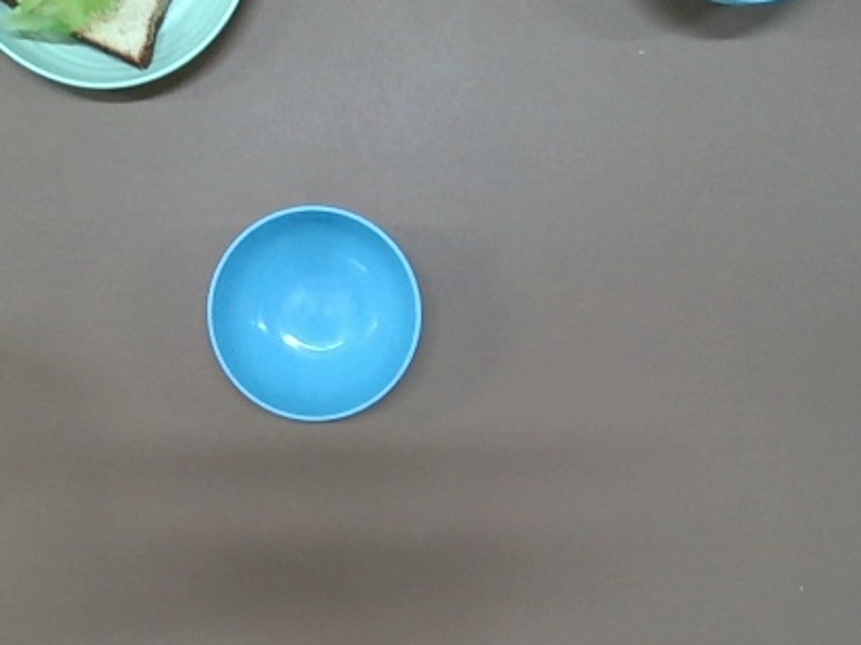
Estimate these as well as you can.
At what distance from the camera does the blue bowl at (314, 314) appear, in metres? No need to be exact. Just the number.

0.54

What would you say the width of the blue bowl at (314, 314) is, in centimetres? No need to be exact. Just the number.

14

